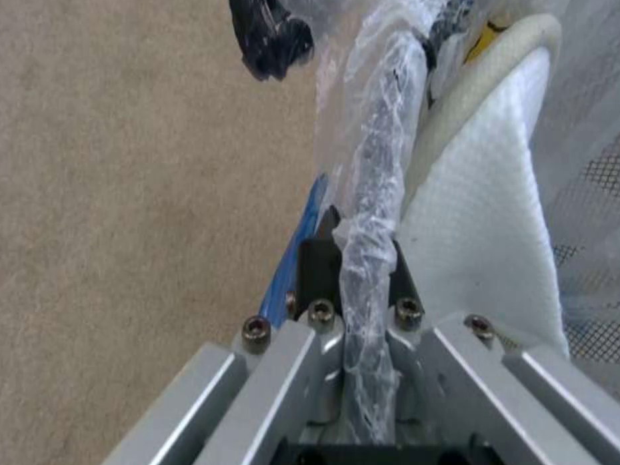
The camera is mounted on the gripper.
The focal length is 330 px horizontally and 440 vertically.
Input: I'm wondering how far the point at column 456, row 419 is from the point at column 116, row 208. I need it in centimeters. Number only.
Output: 44.5
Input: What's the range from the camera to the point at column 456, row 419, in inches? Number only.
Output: 3.1
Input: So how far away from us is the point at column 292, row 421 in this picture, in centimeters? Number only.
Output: 7.7
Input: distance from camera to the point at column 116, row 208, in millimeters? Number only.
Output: 416
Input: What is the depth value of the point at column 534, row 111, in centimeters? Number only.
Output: 12.6
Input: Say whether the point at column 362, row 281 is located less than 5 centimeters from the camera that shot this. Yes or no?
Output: no
